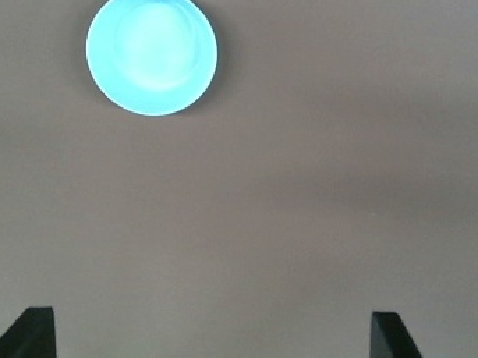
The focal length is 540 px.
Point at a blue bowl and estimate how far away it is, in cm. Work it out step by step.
Pixel: (151, 49)
Edges: (85, 52), (218, 52)
Size in the image = 218 - 85 = 133 px
Physical size ≈ 12.1 cm
Depth = focal length × physical size / size in the image = 540 × 12.1 / 133 = 49.1 cm
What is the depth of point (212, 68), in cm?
50.3
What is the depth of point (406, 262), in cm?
63.0
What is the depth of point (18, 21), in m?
0.53
